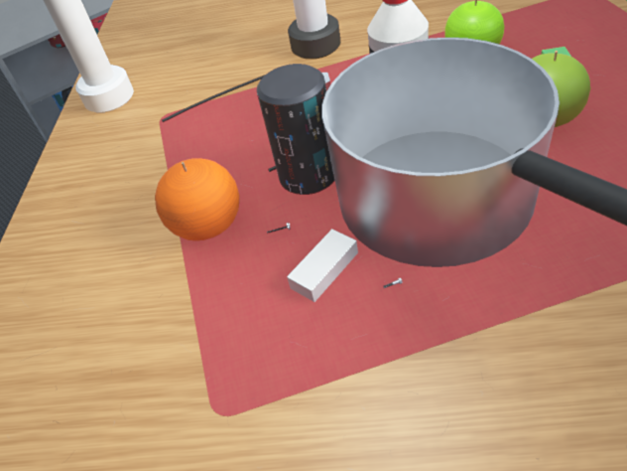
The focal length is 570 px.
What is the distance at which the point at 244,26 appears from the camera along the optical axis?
88.5 cm

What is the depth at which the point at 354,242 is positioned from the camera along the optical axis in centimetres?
53.2

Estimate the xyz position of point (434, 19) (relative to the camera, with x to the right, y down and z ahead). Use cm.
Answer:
(17.2, -30.7, 81.5)

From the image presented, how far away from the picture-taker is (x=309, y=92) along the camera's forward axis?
0.523 meters

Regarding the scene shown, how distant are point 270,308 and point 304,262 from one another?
2.03 inches

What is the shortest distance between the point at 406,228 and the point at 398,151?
0.537ft

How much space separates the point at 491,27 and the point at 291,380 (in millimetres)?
484

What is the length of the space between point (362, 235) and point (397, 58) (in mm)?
185

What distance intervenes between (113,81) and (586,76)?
57.4 centimetres

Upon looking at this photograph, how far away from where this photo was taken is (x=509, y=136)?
58.9 cm

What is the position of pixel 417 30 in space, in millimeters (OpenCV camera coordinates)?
(107, -212, 592)

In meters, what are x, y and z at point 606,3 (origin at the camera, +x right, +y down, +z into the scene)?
(0.395, -0.312, 0.775)

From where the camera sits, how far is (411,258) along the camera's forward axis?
0.521m

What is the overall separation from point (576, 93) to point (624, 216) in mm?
247

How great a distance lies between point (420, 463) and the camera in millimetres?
408

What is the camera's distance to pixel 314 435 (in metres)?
0.433

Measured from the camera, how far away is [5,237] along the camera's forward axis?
636 mm

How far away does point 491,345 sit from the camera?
0.462 metres
